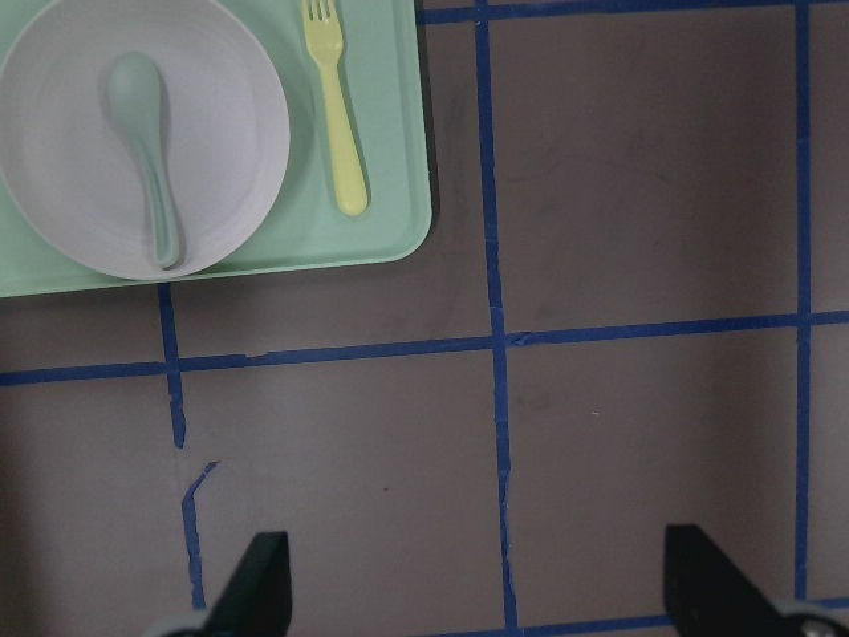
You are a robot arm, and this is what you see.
What three-part shift, in the hand's frame, reaches the plate at (226, 120)?
a. right: 15.7cm, down: 17.0cm, forward: 29.3cm
b. left: 15.7cm, up: 17.0cm, forward: 29.3cm
c. left: 15.7cm, down: 17.0cm, forward: 29.3cm
d. right: 15.7cm, up: 17.0cm, forward: 29.3cm
Answer:
b
What planar move lines the claw up with the fork at (337, 120), no forward motion?
a. left: 7.8cm, up: 17.0cm
b. right: 7.8cm, down: 17.0cm
c. left: 7.8cm, down: 17.0cm
d. right: 7.8cm, up: 17.0cm
Answer:
a
how far do I still have to push forward to be even with the fork at (337, 120)
a. 18.6cm
b. 29.4cm
c. 11.8cm
Answer:
b
